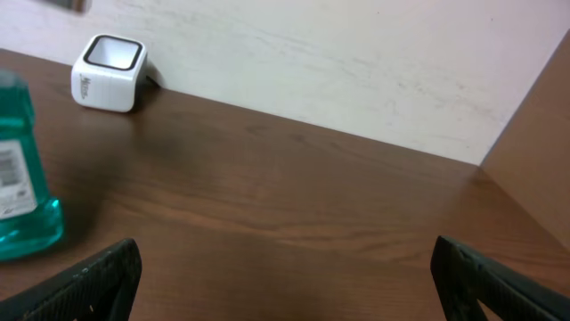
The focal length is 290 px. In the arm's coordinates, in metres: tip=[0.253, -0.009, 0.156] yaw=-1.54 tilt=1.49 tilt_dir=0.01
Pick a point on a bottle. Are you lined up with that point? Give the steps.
Bottle: at (30, 209)
Spot straight below the gripper: below the image
Error right in the image ≈ -0.176 m
Error up in the image ≈ 0.108 m
Image right, in the arm's axes = (cos(yaw), sin(yaw)) = (cos(-1.54), sin(-1.54)) = (0.031, -1.000)
Image up, in the arm's axes = (-sin(yaw), cos(yaw)) = (1.000, 0.031)
Move = error right * image right + error up * image up = -0.176 * (0.031, -1.000) + 0.108 * (1.000, 0.031) = (0.103, 0.179) m
Goal = tip + move = (0.253, -0.009) + (0.103, 0.179) = (0.356, 0.170) m
Distance to move = sqrt(0.103^2 + 0.179^2) = 0.207 m
Lined up (within 0.02 m)? 0.207 >= 0.02, so no
